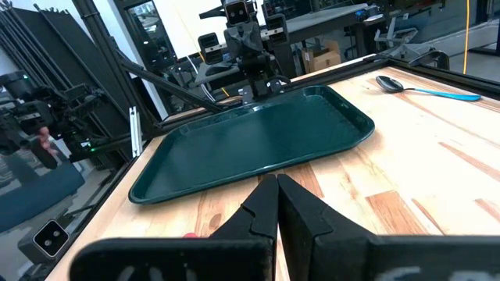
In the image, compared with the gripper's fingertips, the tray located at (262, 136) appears higher.
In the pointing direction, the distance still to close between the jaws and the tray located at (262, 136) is 0.418 m.
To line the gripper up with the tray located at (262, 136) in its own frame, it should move 0.008 m to the right and 0.127 m down.
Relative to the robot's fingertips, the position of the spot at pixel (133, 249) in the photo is lower.
